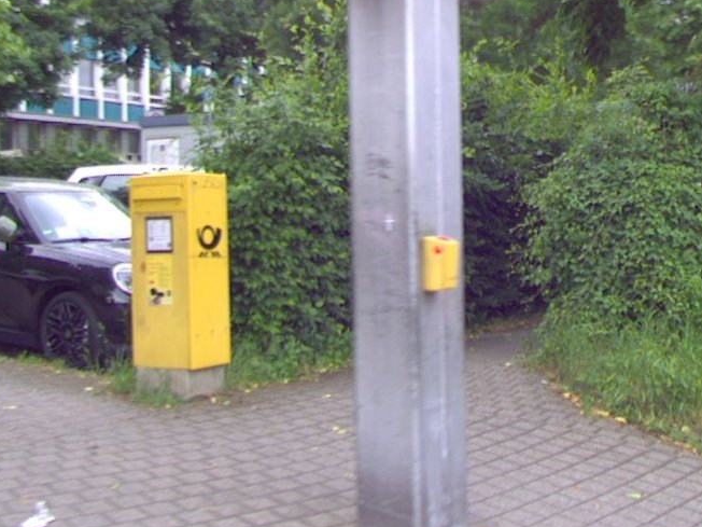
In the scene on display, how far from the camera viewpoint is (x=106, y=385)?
7.01 m

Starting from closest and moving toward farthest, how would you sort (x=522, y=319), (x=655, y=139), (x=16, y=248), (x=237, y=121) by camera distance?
(x=237, y=121)
(x=655, y=139)
(x=16, y=248)
(x=522, y=319)

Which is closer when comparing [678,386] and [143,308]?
[678,386]

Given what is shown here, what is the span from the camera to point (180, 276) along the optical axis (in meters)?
6.73

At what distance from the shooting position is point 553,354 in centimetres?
763

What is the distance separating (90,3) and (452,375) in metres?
33.6

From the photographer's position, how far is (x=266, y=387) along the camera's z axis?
704 cm

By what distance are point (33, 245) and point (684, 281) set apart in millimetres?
5021

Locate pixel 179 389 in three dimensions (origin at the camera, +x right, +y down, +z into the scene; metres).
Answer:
(-1.08, 0.76, 6.79)

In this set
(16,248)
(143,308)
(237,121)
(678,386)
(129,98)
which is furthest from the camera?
(129,98)

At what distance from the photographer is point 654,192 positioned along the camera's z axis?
7.73 m

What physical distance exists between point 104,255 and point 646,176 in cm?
413

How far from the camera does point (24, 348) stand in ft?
30.2

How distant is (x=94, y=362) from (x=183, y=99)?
190 cm

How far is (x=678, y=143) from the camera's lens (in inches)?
328

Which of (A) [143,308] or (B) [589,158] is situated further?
(B) [589,158]

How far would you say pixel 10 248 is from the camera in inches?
343

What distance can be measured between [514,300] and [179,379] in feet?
16.9

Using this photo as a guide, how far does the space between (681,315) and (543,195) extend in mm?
1473

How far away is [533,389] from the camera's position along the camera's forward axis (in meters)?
7.03

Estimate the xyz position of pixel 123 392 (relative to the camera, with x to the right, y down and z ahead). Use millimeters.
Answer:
(-1440, 785, 6855)

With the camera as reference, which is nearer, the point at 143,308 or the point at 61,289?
the point at 143,308

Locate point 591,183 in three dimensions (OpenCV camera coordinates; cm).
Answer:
(184, -59, 812)
